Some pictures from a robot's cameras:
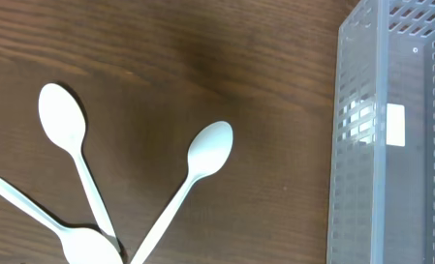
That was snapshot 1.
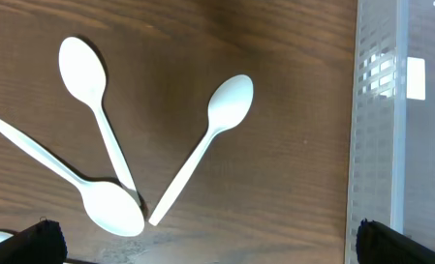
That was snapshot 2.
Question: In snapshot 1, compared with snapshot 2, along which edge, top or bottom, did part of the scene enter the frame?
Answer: Top.

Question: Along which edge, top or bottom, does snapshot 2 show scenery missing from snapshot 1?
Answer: Bottom.

